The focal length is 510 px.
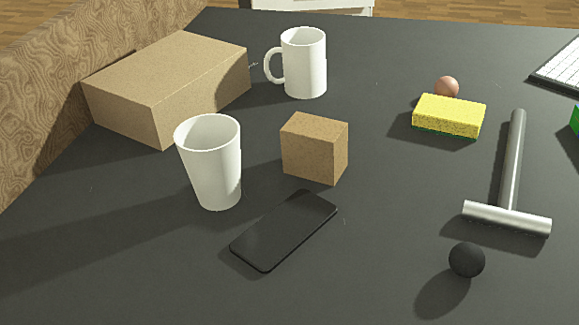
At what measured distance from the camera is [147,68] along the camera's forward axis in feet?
2.895

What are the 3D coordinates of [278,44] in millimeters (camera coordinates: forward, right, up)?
(1123, -24, 261)

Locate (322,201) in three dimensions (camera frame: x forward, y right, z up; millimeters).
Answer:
(707, 46, -55)

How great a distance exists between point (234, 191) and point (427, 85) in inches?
18.01

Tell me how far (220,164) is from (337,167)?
173 millimetres

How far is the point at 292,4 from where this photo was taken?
2.222 meters

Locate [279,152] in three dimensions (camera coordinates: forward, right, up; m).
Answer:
(0.816, -0.016, 0.017)

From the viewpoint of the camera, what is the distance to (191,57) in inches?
35.72

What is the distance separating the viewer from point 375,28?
1164 millimetres

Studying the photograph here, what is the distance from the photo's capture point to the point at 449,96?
34.85 inches

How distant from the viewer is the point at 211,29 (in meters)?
1.203

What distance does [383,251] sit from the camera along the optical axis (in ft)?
2.096

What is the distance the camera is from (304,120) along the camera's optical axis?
29.11 inches

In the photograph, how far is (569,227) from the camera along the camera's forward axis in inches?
25.51

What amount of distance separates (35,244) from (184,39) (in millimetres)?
457

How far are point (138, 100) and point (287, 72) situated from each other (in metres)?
0.267
